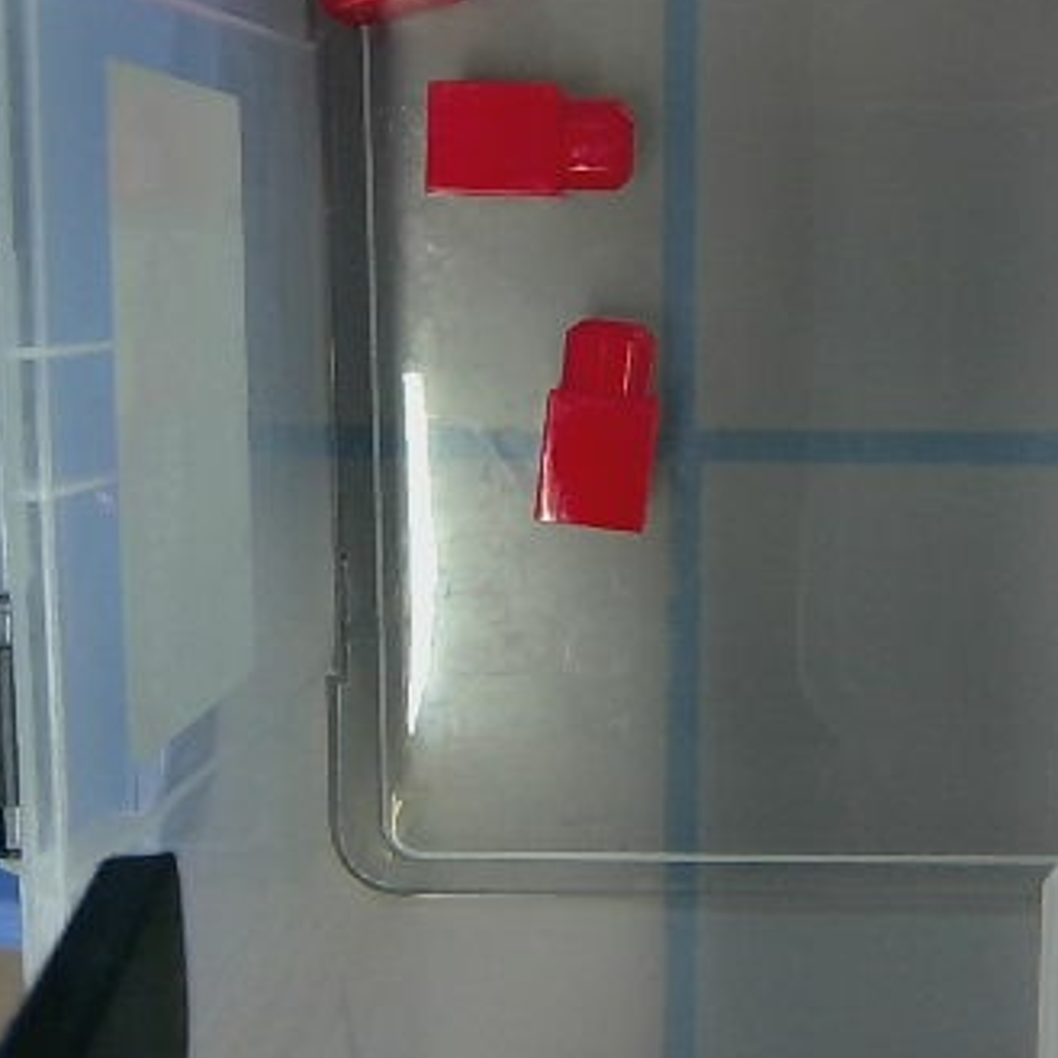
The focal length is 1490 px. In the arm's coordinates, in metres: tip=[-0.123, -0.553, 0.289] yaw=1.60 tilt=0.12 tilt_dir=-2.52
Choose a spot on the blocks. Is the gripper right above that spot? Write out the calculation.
Blocks: pixel (532, 139)
Spot straight below the gripper: (629, 540)
Offset right in the picture ≈ -0.025 m
Offset up in the picture ≈ 0.111 m
Picture right, in the arm's axes = (cos(yaw), sin(yaw)) = (cos(1.60), sin(1.60)) = (-0.029, 1.000)
Picture up, in the arm's axes = (-sin(yaw), cos(yaw)) = (-1.000, -0.029)
Move = offset right · picture right + offset up · picture up = -0.025 · (-0.029, 1.000) + 0.111 · (-1.000, -0.029) = (-0.110, -0.028) m
New position = tip + move = (-0.123, -0.553) + (-0.110, -0.028) = (-0.233, -0.581) m
Distance to move = √((-0.110)² + (-0.028)²) = 0.114 m
Lined up (within 0.02 m)? 0.114 ≥ 0.02, so no
